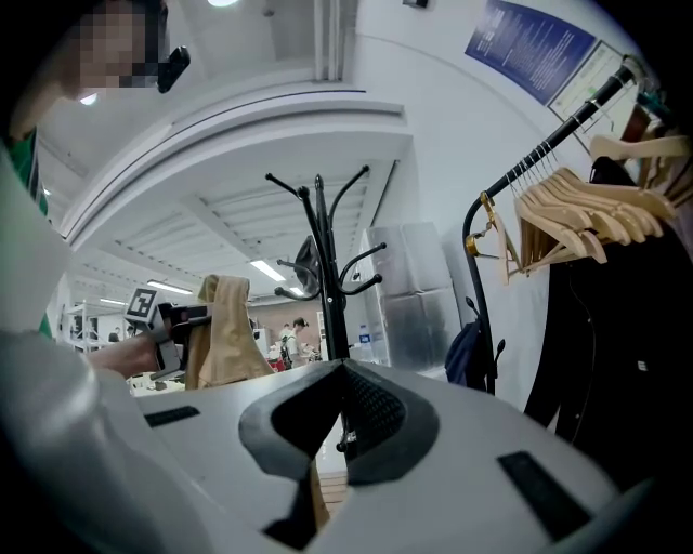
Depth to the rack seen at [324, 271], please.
0.398 meters.
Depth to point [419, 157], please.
0.853 meters.
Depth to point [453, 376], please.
0.373 meters.
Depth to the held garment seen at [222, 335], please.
0.217 meters.
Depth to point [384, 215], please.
1.597 meters.
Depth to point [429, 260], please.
0.682 meters.
